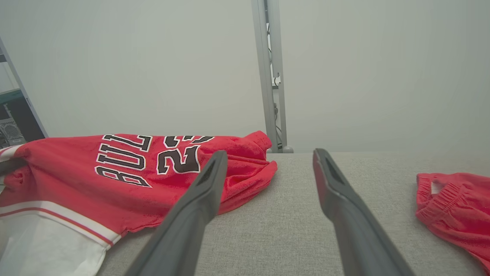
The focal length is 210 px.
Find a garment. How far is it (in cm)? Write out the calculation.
Pixel: (120, 172)
Opposite edges: (131, 134), (137, 230)
Span in pixels = sqrt((137 - 131)^2 + (230 - 134)^2) = 96 px
Actual span ≈ 13.6 cm
Depth = focal length * actual span / span in pixels = 210 * 13.6 / 96 = 29.8 cm
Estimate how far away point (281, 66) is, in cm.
65.9
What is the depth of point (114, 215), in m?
0.26
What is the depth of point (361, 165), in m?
0.39
